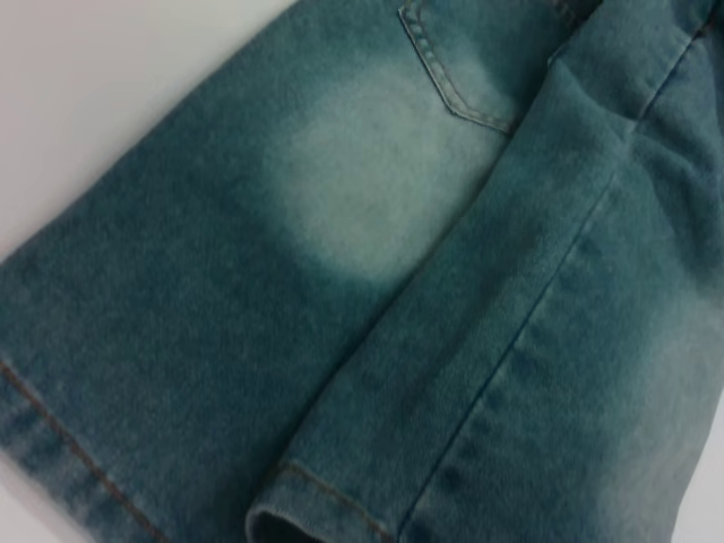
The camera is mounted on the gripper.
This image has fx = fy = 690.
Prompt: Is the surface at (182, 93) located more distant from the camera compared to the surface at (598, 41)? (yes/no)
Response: no

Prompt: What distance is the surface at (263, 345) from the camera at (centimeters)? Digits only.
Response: 23.6

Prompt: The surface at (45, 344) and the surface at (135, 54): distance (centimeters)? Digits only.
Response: 12.6

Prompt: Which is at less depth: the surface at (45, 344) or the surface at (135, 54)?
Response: surface at (45, 344)

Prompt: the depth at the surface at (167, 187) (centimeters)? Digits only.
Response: 24.9

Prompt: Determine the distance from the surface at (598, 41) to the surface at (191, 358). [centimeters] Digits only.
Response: 25.9

